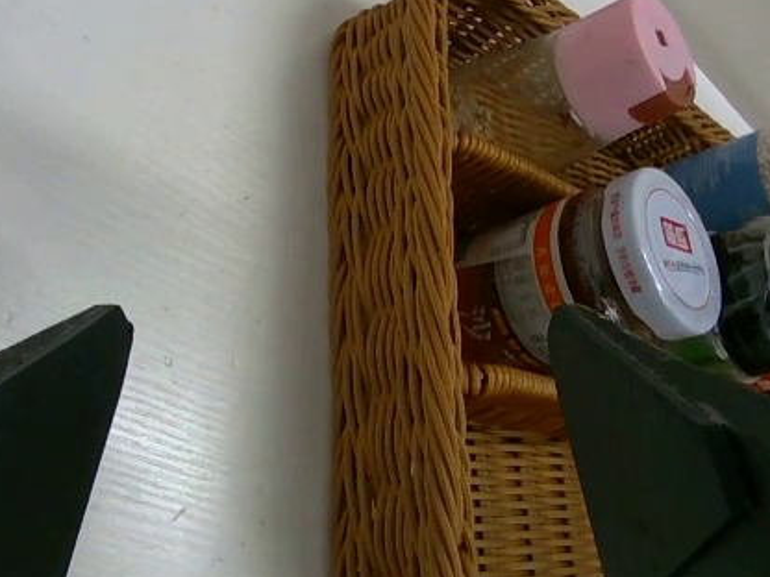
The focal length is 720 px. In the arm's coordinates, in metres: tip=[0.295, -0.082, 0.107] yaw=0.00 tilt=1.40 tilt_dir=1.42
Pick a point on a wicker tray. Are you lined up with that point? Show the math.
Wicker tray: at (469, 572)
Going straight down, the gripper lands at: (130, 404)
Offset right in the image ≈ 0.077 m
Offset up in the image ≈ -0.045 m
Image right, in the arm's axes = (cos(yaw), sin(yaw)) = (cos(0.00), sin(0.00)) = (1.000, 0.000)
Image up, in the arm's axes = (-sin(yaw), cos(yaw)) = (0.000, 1.000)
Move = offset right × image right + offset up × image up = 0.077 × (1.000, 0.000) + (-0.045) × (0.000, 1.000) = (0.077, -0.045) m
New position = tip + move = (0.295, -0.082) + (0.077, -0.045) = (0.372, -0.127) m
Length of the move = √(0.077² + (-0.045)²) = 0.089 m
Lined up (within 0.02 m)? 0.089 ≥ 0.02, so no
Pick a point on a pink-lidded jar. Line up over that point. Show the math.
Pink-lidded jar: at (554, 97)
Going straight down, the gripper lands at: (130, 404)
Offset right in the image ≈ 0.110 m
Offset up in the image ≈ 0.118 m
Image right, in the arm's axes = (cos(yaw), sin(yaw)) = (cos(0.00), sin(0.00)) = (1.000, 0.000)
Image up, in the arm's axes = (-sin(yaw), cos(yaw)) = (0.000, 1.000)
Move = offset right × image right + offset up × image up = 0.110 × (1.000, 0.000) + 0.118 × (0.000, 1.000) = (0.110, 0.118) m
New position = tip + move = (0.295, -0.082) + (0.110, 0.118) = (0.405, 0.036) m
Length of the move = √(0.110² + 0.118²) = 0.161 m
Lined up before moving (within 0.02 m)? 0.161 ≥ 0.02, so no
